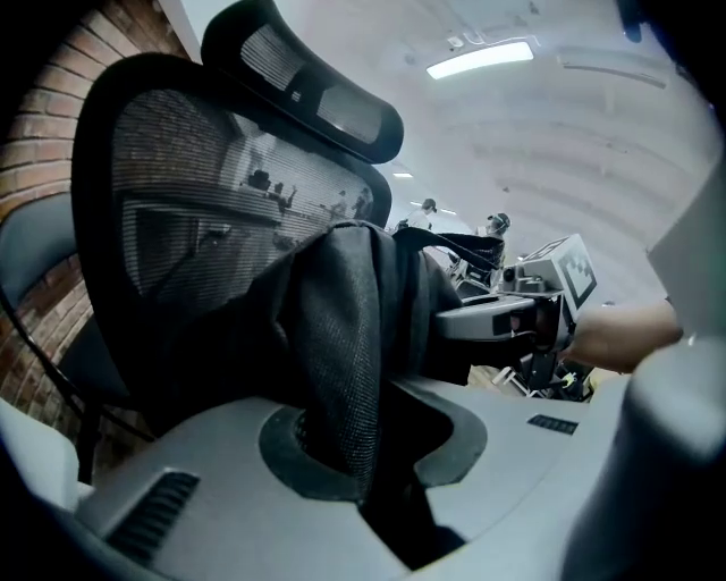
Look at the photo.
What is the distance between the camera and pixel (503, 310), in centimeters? 11.7
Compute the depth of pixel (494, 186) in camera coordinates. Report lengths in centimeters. 282.6
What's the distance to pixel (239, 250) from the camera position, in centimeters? 19.2
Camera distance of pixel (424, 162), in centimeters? 278.0
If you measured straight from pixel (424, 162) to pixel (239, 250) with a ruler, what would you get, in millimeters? 3782
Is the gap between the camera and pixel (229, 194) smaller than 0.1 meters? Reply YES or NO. NO
